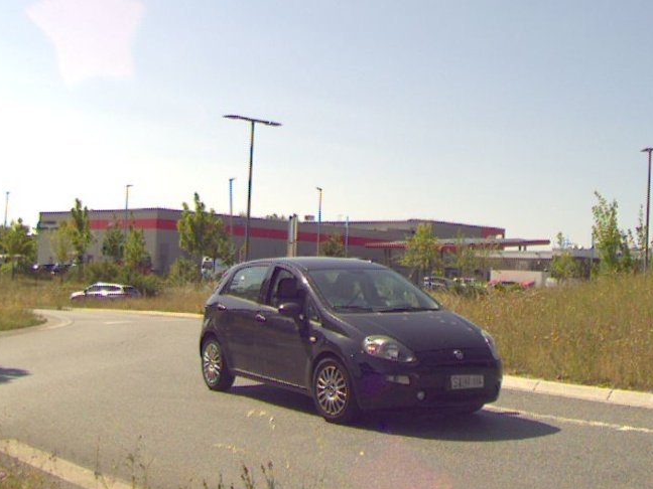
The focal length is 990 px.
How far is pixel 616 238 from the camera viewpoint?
55.5 metres

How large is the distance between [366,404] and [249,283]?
7.20 feet

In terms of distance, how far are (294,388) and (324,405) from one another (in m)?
0.35

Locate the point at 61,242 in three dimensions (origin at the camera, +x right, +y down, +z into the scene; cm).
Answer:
(-1974, -8, 7306)

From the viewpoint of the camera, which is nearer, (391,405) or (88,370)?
(391,405)

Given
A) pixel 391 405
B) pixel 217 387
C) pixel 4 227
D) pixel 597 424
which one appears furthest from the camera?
pixel 4 227

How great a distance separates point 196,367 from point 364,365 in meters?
3.16

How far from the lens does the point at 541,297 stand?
18.0m

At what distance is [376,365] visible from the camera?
8901 mm

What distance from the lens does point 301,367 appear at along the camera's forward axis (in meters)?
9.33

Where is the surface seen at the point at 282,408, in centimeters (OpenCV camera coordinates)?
(-43, 149, 940)

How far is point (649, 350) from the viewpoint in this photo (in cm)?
1150

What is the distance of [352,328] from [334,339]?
22 centimetres

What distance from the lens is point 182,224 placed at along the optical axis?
66.8 meters

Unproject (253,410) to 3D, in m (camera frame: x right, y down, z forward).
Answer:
(-0.69, 1.47, 9.14)

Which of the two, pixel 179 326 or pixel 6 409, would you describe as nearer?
pixel 6 409

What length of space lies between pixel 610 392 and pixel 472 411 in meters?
2.11

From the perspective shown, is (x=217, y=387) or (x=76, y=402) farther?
(x=217, y=387)

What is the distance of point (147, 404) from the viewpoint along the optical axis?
914 cm

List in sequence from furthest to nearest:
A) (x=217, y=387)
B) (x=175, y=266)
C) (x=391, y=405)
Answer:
(x=175, y=266) > (x=217, y=387) > (x=391, y=405)

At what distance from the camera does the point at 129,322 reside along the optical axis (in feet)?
71.0

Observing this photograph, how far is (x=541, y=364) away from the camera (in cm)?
1244

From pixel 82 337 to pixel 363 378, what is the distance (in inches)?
358
